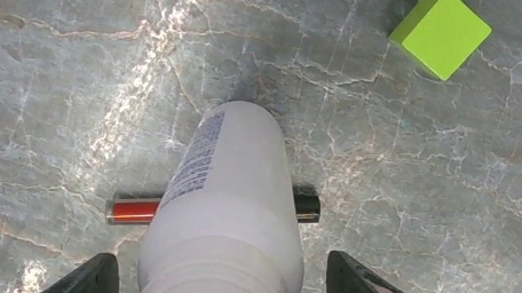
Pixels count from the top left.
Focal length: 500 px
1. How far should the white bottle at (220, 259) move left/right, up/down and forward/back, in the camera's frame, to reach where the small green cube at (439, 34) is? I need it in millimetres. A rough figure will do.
right: 83 millimetres / up: 77 millimetres / forward: 80 millimetres
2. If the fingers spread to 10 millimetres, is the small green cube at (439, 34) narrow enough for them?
no
